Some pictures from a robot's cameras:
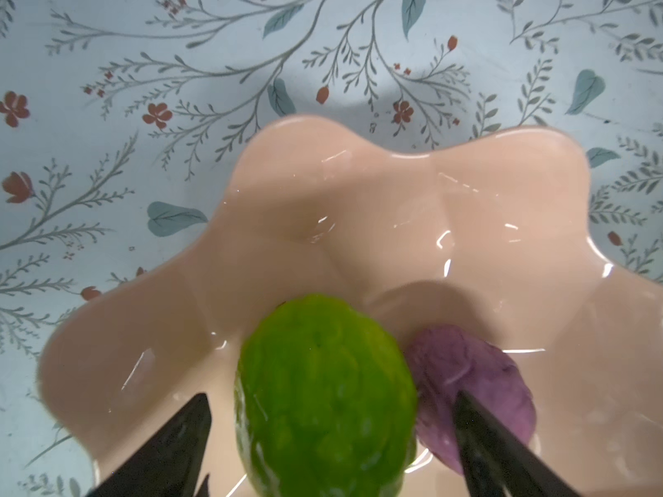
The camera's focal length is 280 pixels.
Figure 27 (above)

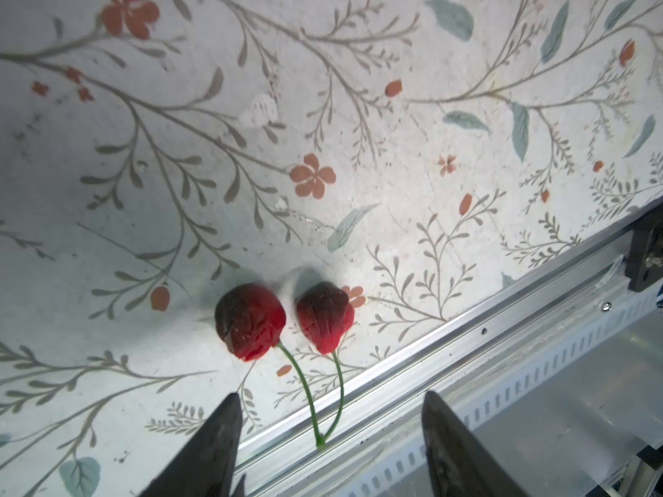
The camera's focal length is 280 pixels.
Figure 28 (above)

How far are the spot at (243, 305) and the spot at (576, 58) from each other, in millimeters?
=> 198
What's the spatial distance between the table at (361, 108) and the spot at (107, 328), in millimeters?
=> 132
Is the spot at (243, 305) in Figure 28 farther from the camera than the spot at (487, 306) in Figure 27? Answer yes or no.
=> No.
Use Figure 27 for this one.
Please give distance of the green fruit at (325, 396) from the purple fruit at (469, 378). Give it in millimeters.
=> 61
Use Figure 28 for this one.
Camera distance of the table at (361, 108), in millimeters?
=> 116
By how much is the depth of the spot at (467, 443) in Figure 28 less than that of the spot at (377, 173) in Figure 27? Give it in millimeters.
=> 42
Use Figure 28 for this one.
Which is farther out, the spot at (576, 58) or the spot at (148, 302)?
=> spot at (576, 58)
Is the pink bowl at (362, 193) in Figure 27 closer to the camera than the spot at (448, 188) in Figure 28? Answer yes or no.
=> Yes.
